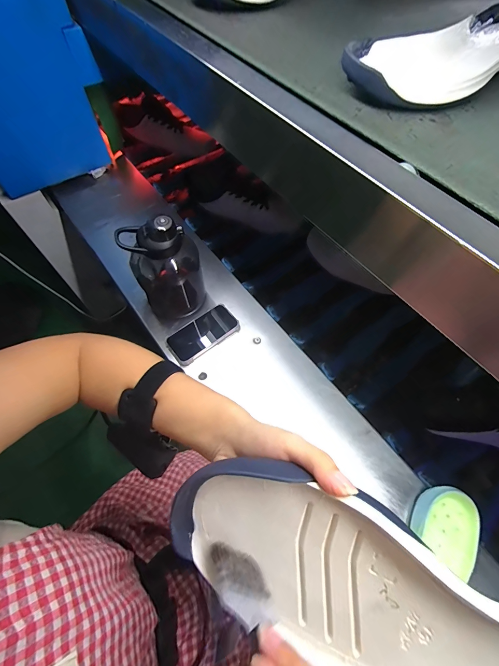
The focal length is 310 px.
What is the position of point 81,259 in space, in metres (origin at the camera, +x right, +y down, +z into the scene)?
(-0.594, -0.259, 1.116)

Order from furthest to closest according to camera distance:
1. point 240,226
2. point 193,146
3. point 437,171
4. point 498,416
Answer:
point 193,146 → point 240,226 → point 498,416 → point 437,171

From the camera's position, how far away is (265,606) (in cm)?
20.6

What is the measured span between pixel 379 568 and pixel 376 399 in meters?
0.527

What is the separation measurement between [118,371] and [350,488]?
0.214 meters

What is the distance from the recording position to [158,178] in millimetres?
1127

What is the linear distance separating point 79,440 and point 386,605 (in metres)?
0.474

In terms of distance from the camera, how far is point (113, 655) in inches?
9.51

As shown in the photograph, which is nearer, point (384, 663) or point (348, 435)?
point (384, 663)

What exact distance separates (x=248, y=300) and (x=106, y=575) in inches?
21.26

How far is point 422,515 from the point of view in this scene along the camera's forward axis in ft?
1.603

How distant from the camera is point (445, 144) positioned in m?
0.324

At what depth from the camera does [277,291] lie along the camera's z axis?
0.793 meters

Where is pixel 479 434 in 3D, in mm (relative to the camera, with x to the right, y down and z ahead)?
(415, 184, 549)

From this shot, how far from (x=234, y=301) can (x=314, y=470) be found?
0.546 m

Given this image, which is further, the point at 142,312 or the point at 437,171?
the point at 142,312

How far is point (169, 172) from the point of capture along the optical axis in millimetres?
1138

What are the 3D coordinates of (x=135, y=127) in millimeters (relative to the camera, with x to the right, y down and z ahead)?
(-368, -665, 1002)

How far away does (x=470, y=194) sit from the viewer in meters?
0.280

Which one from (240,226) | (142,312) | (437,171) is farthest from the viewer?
(240,226)

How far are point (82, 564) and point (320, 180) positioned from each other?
0.632 m

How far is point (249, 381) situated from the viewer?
2.126 feet

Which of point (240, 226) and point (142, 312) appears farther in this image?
point (240, 226)
